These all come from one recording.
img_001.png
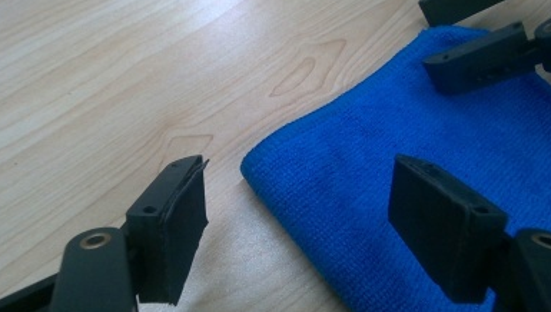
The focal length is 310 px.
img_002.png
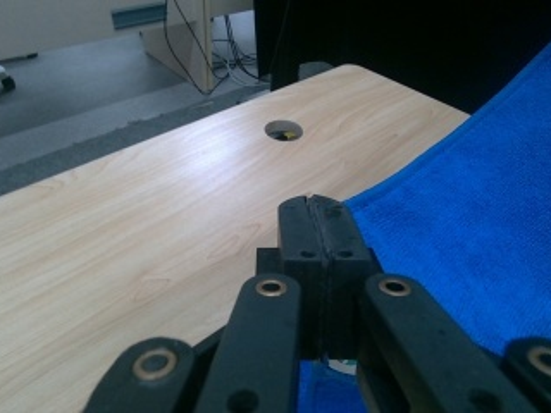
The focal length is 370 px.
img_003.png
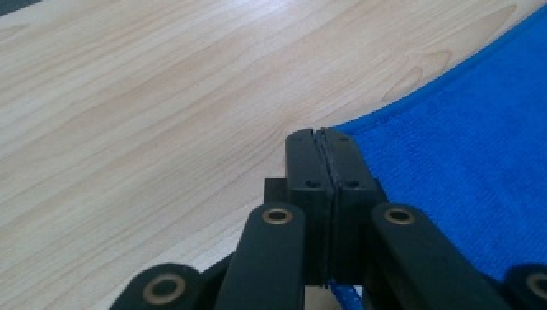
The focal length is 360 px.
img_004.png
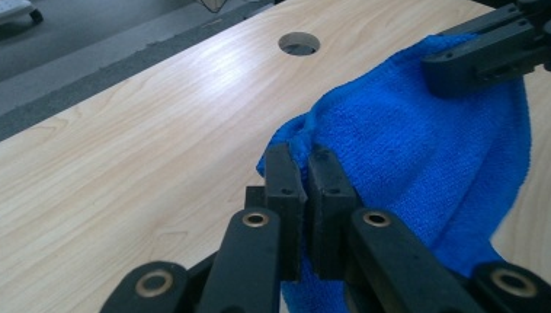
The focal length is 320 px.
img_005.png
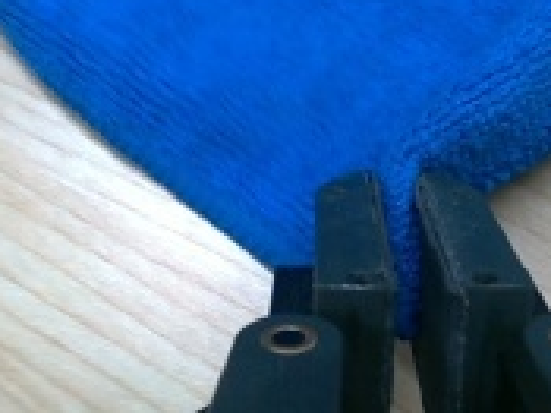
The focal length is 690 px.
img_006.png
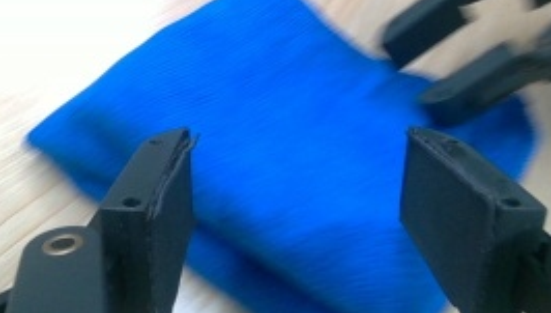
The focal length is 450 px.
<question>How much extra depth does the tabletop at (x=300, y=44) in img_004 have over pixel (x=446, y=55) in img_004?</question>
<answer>about 9.4 inches</answer>
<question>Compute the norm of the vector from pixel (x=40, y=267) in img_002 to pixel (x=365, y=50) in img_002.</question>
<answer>about 56.6 inches</answer>
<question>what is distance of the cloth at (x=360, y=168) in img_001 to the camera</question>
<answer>about 5.3 inches</answer>
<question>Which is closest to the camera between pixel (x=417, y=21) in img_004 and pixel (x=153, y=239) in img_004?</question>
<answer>pixel (x=153, y=239) in img_004</answer>
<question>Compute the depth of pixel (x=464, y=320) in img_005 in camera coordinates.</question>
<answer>about 2.9 inches</answer>
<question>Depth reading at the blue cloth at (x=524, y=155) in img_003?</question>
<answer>about 7.1 inches</answer>
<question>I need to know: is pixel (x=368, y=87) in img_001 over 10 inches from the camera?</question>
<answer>no</answer>
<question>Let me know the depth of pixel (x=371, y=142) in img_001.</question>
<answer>about 5.7 inches</answer>
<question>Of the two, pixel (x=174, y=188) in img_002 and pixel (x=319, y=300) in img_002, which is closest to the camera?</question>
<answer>pixel (x=319, y=300) in img_002</answer>
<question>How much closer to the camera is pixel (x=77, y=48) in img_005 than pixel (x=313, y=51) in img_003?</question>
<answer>2.6 inches</answer>
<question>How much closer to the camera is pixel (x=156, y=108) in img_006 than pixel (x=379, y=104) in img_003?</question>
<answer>1.1 inches</answer>
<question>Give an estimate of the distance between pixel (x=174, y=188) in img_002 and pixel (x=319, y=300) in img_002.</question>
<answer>about 12.9 inches</answer>
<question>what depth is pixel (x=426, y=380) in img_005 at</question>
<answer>about 3.4 inches</answer>
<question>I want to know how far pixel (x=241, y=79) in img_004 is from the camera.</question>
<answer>about 12.9 inches</answer>
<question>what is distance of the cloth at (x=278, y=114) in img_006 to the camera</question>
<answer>about 7.4 inches</answer>
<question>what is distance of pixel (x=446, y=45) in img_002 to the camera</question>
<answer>about 45.5 inches</answer>
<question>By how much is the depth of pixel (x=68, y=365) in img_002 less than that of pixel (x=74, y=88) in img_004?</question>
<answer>36.1 inches</answer>
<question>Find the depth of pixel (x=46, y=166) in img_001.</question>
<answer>about 5.4 inches</answer>
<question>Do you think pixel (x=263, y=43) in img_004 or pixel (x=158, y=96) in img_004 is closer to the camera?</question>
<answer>pixel (x=158, y=96) in img_004</answer>
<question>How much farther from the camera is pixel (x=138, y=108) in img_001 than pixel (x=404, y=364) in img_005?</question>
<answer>2.3 inches</answer>
